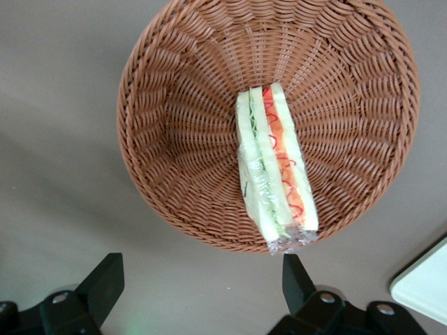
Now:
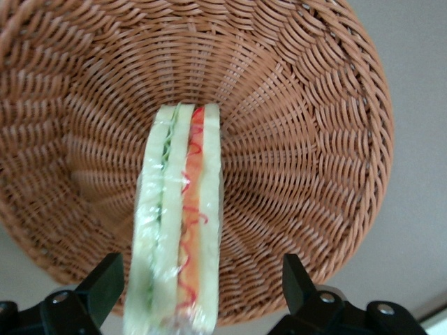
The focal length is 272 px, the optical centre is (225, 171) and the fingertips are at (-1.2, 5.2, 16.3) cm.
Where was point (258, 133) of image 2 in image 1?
[310, 96]
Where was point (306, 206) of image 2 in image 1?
[356, 143]
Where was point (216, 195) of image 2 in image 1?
[297, 145]
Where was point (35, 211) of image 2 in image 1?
[163, 189]
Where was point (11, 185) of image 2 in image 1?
[147, 173]
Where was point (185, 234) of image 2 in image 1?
[283, 174]
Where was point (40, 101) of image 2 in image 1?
[152, 111]
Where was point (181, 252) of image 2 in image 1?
[284, 186]
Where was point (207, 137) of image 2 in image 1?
[279, 108]
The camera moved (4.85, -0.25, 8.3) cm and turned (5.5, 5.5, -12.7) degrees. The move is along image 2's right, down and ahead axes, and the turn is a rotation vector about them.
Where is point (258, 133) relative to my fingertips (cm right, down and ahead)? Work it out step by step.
In image 1: (310, 96)
Lens distortion: small
Corrected for the turn = (310, 96) rotated by (-5.5, -5.5, 12.7) degrees = (292, 141)
Disparity in x = 292 - 258 = 34 px
Pixels from centre = 292 - 225 = 67 px
Depth = (focal length * move right - pixels from centre * move ahead) / disparity = (272 * 4.85 - 67 * 8.3) / 34 = (1319.2 - 556.1) / 34 = 763.1 / 34 = 22.4 cm
Right of the camera = (x - centre x) * depth / focal length = (258 - 225) * 22.4 / 272 = 2.7 cm
Down from the camera = (y - centre y) * depth / focal length = (133 - 171) * 22.4 / 272 = -3.1 cm
From the fingertips = (right, down, depth) - fingertips = (2.7, -3.1, 22.4) - (-1.2, 5.2, 16.3) = (3.9, -8.3, 6.1) cm
Between the fingers? no
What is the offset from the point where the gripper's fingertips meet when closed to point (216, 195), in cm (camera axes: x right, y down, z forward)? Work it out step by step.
In image 1: (297, 145)
Lens distortion: small
Corrected for the turn = (297, 145) rotated by (-5.5, -5.5, 12.7) degrees = (271, 184)
Disparity in x = 271 - 216 = 55 px
Pixels from centre = 271 - 225 = 46 px
Depth = (focal length * move right - pixels from centre * move ahead) / disparity = (272 * 4.85 - 46 * 8.3) / 55 = (1319.2 - 381.8) / 55 = 937.4 / 55 = 17.0 cm
Right of the camera = (x - centre x) * depth / focal length = (216 - 225) * 17.0 / 272 = -0.6 cm
Down from the camera = (y - centre y) * depth / focal length = (195 - 171) * 17.0 / 272 = 1.5 cm
From the fingertips = (right, down, depth) - fingertips = (-0.6, 1.5, 17.0) - (-1.2, 5.2, 16.3) = (0.6, -3.7, 0.7) cm
Between the fingers? no
